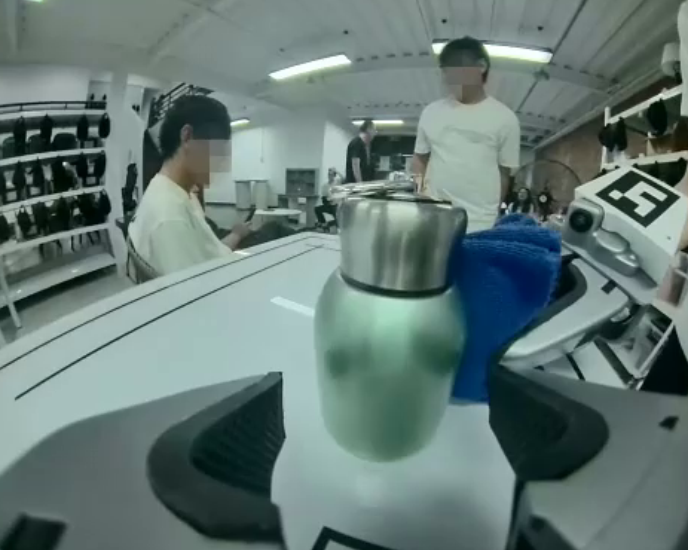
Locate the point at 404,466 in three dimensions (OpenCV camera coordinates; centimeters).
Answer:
(2.9, 10.8, 10.2)

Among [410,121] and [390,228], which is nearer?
[390,228]

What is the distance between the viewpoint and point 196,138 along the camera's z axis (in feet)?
1.65

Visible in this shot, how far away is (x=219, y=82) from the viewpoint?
277.7cm

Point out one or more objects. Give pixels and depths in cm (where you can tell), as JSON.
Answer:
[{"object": "cloth", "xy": [510, 298]}, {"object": "small green drink container", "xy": [387, 351], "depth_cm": 7.6}]

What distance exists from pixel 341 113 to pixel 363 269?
5.41 meters

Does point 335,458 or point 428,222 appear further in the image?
point 335,458

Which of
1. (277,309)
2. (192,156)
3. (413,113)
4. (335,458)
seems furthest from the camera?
(413,113)

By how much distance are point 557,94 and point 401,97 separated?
2686 mm

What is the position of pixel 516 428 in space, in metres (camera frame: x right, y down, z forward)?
(0.059, 0.058, 0.058)

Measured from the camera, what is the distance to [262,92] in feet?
10.88

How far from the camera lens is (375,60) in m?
2.28

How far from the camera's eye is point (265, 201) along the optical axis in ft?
17.10

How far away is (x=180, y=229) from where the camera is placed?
0.46 m

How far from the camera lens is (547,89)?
1.76 m

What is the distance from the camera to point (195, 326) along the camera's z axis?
0.22 metres

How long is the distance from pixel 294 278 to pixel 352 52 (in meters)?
3.44

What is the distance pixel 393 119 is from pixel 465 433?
17.315 feet
